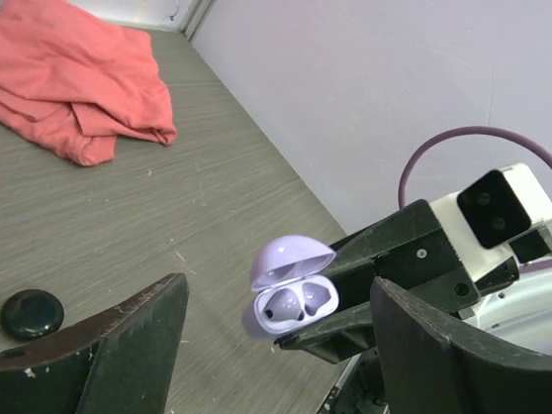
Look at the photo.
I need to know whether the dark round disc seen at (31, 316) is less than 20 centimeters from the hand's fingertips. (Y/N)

N

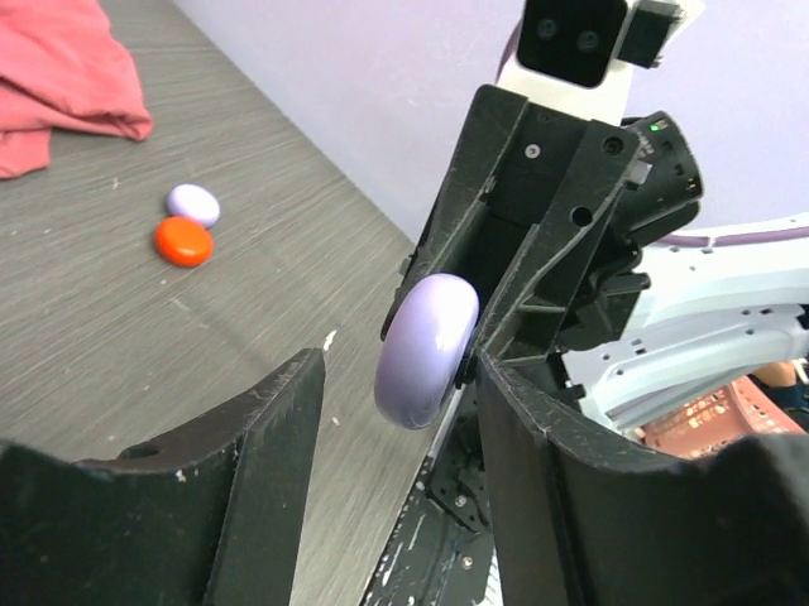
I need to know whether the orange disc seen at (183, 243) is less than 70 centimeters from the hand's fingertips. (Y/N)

Y

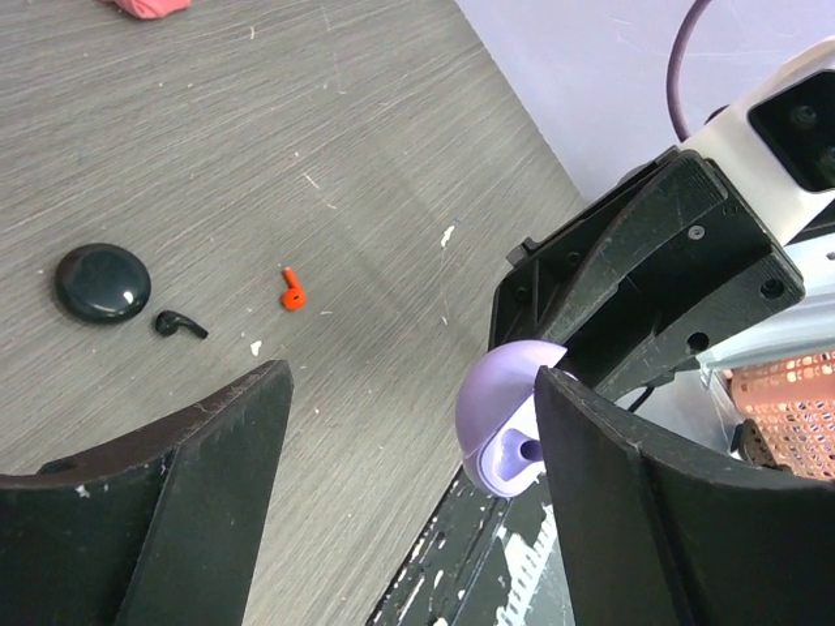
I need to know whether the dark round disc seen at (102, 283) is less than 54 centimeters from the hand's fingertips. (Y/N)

Y

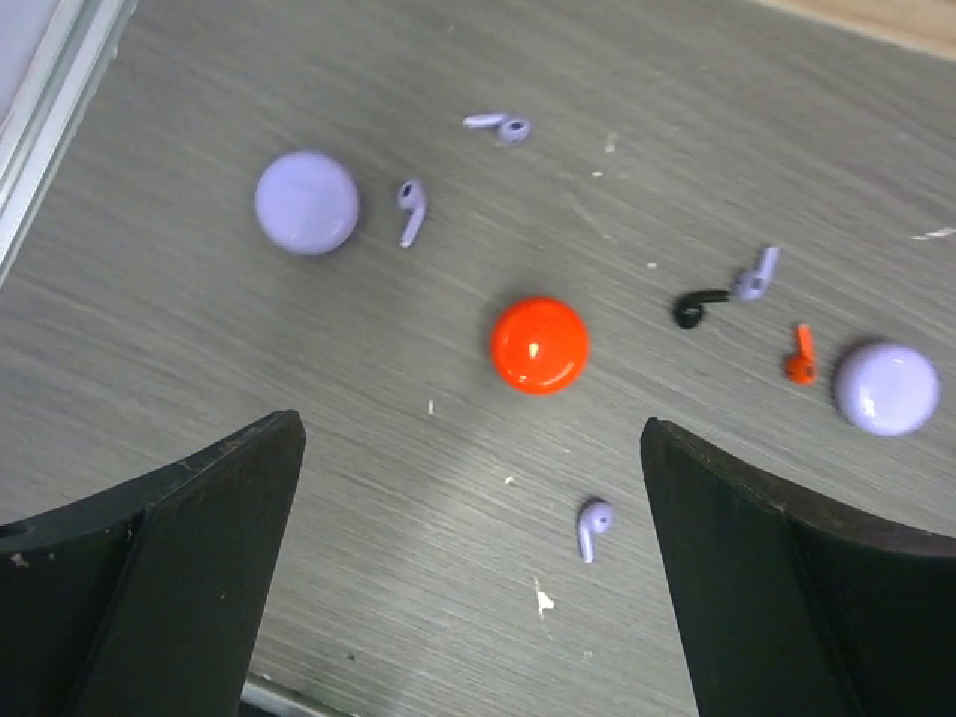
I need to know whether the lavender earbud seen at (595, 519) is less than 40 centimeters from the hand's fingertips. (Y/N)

Y

